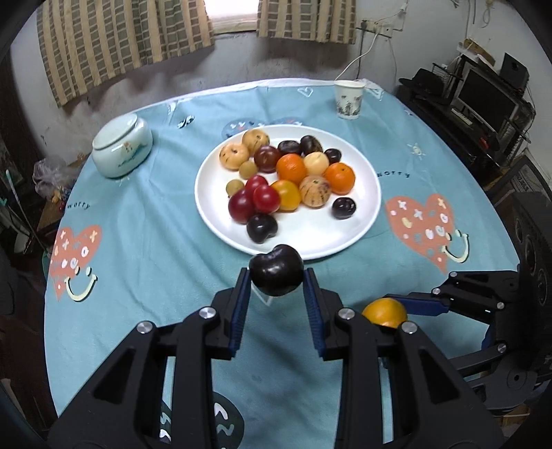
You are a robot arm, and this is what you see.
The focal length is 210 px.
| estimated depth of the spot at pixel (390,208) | 28 cm |
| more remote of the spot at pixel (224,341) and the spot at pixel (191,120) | the spot at pixel (191,120) |
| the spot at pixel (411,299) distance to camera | 13 cm |
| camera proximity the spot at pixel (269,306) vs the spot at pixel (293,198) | the spot at pixel (269,306) |
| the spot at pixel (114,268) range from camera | 22 cm |
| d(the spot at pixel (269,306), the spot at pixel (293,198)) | 13 cm |
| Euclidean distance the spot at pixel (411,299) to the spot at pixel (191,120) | 49 cm |
